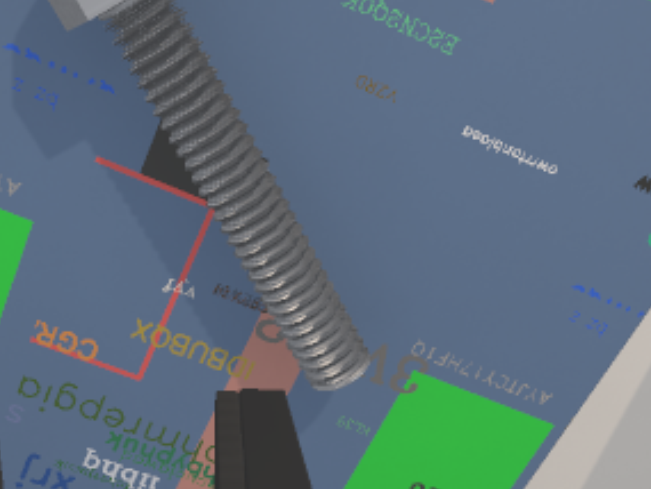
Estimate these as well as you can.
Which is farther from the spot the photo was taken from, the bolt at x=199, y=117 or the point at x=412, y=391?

the point at x=412, y=391

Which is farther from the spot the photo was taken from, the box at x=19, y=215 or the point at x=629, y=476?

the point at x=629, y=476

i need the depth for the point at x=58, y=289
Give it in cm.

12.7 cm

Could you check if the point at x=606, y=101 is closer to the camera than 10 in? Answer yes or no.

yes

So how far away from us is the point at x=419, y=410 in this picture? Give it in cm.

14.0 cm

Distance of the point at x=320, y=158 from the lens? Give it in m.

0.124 m

